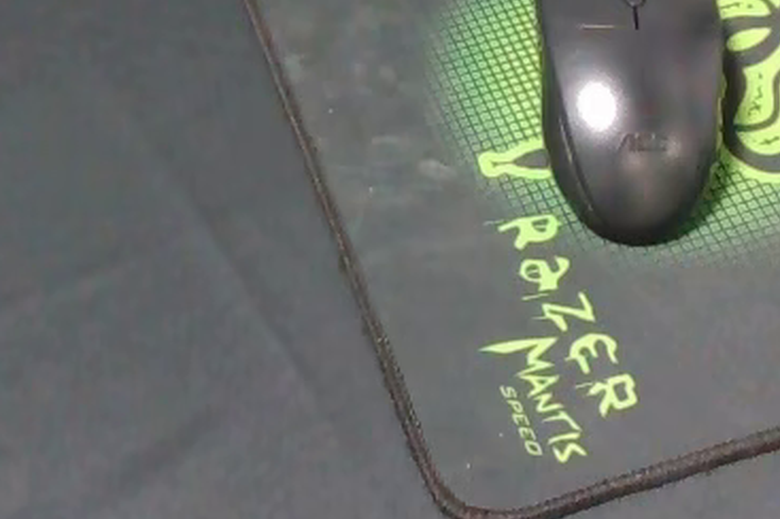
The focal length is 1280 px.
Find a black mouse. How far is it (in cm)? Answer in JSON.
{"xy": [632, 37], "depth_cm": 40.2}
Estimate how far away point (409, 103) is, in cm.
43.7
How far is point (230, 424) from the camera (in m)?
0.380
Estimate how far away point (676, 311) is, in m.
0.390
